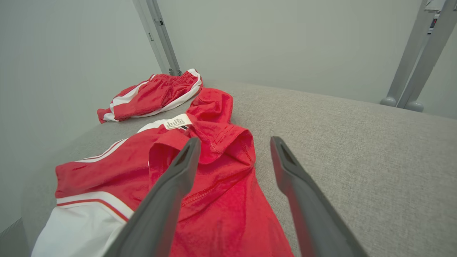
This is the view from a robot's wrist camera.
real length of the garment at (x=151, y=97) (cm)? 26.6
